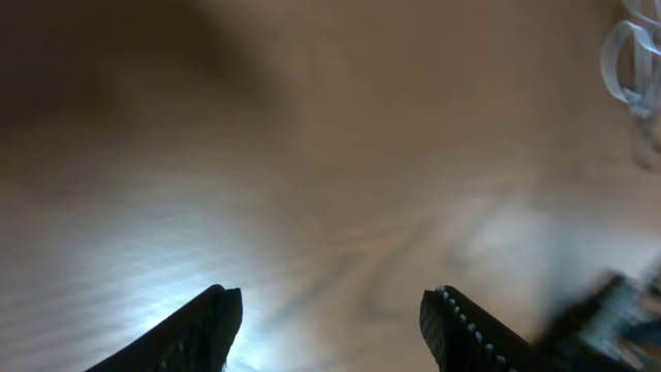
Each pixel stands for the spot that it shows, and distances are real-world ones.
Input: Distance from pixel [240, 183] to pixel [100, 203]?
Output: 6.4 centimetres
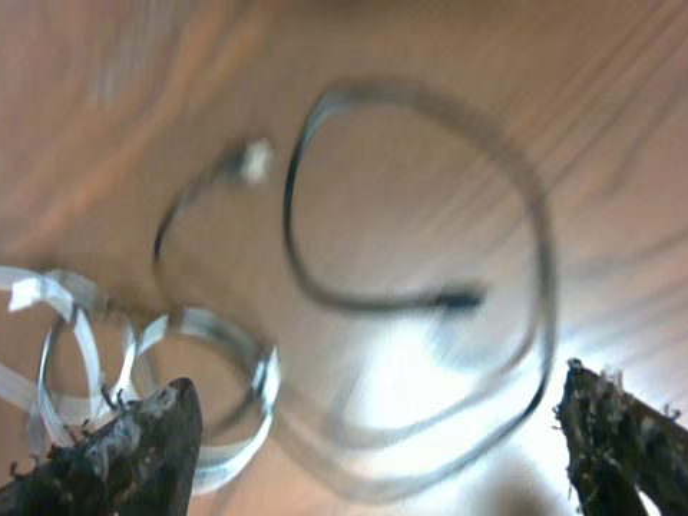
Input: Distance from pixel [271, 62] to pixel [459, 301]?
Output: 16.6 centimetres
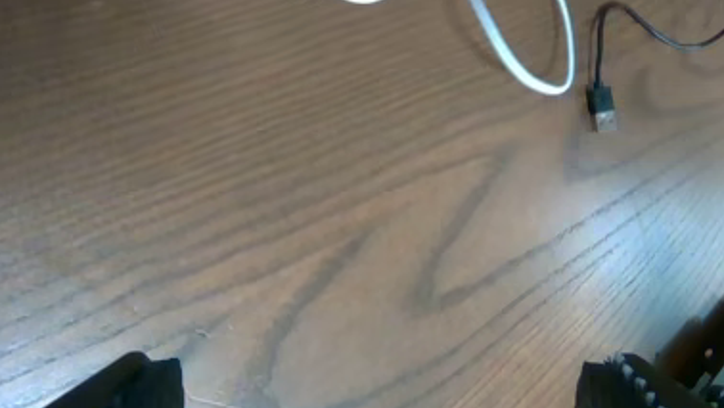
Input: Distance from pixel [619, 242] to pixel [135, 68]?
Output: 32.2 centimetres
